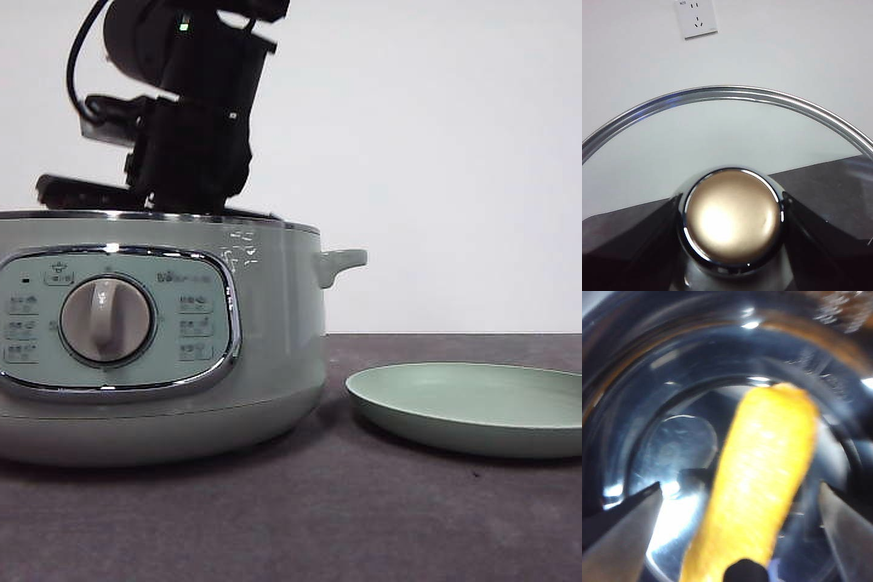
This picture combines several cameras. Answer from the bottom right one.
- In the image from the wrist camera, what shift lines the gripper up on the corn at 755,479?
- 0.5 centimetres right, 1.7 centimetres up
